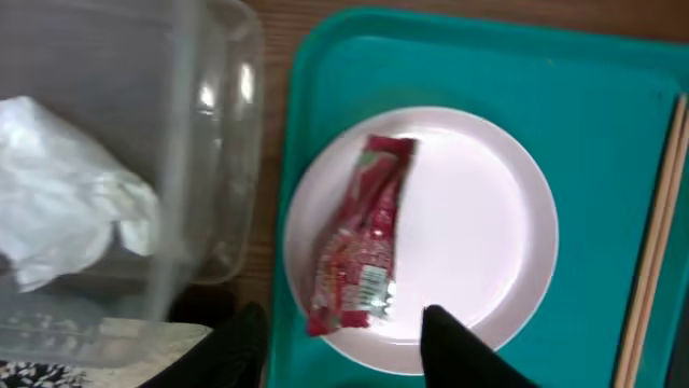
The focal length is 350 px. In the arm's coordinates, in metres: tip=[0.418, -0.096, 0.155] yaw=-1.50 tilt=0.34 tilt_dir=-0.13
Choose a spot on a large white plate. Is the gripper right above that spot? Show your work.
Large white plate: at (477, 221)
Going straight down, the gripper lands at: (330, 220)
Error right in the image ≈ 0.107 m
Error up in the image ≈ -0.004 m
Image right, in the arm's axes = (cos(yaw), sin(yaw)) = (cos(-1.50), sin(-1.50)) = (0.071, -0.997)
Image up, in the arm's axes = (-sin(yaw), cos(yaw)) = (0.997, 0.071)
Move = error right × image right + error up × image up = 0.107 × (0.071, -0.997) + (-0.004) × (0.997, 0.071) = (0.004, -0.107) m
Target = tip + move = (0.418, -0.096) + (0.004, -0.107) = (0.422, -0.203) m
Distance to move = √(0.004² + (-0.107)²) = 0.107 m
Lined up (within 0.02 m)? 0.107 ≥ 0.02, so no
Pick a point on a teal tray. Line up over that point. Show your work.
Teal tray: at (575, 89)
Going straight down, the gripper lands at: (330, 220)
Error right in the image ≈ 0.177 m
Error up in the image ≈ 0.093 m
Image right, in the arm's axes = (cos(yaw), sin(yaw)) = (cos(-1.50), sin(-1.50)) = (0.071, -0.997)
Image up, in the arm's axes = (-sin(yaw), cos(yaw)) = (0.997, 0.071)
Move = error right × image right + error up × image up = 0.177 × (0.071, -0.997) + 0.093 × (0.997, 0.071) = (0.105, -0.170) m
Target = tip + move = (0.418, -0.096) + (0.105, -0.170) = (0.523, -0.266) m
Distance to move = √(0.105² + (-0.170)²) = 0.200 m
Lined up before the move (within 0.02 m)? 0.200 ≥ 0.02, so no
